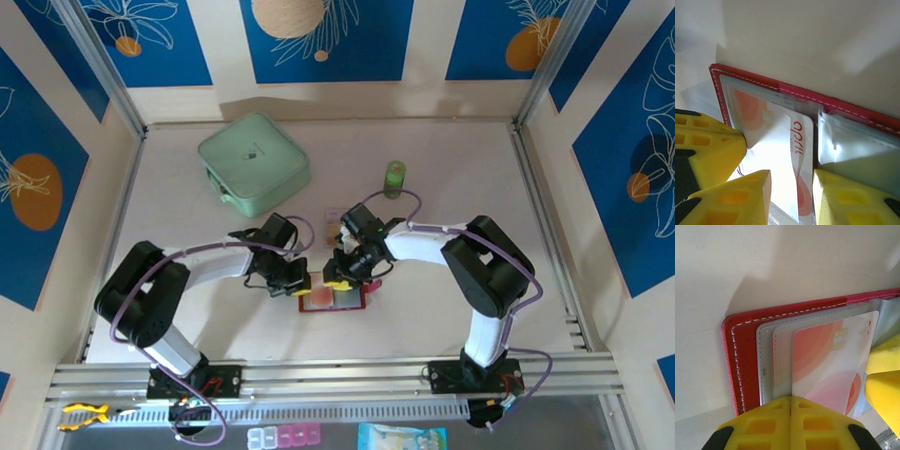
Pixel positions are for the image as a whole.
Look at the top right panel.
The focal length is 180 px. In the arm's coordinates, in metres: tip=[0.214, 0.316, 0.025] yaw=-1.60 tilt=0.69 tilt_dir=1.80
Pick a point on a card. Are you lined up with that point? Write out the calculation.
Card: at (782, 159)
Where the gripper would land if lowered vertically: (800, 169)
Offset right in the picture ≈ -0.013 m
Offset up in the picture ≈ -0.002 m
Picture right, in the arm's axes = (cos(yaw), sin(yaw)) = (cos(-1.60), sin(-1.60)) = (-0.029, -1.000)
Picture up, in the arm's axes = (-sin(yaw), cos(yaw)) = (1.000, -0.029)
Move = offset right · picture right + offset up · picture up = -0.013 · (-0.029, -1.000) + (-0.002) · (1.000, -0.029) = (-0.002, 0.013) m
New position = tip + move = (0.214, 0.316) + (-0.002, 0.013) = (0.212, 0.329) m
Length of the move = √((-0.002)² + 0.013²) = 0.013 m
Lined up (within 0.02 m)? 0.013 < 0.02, so yes
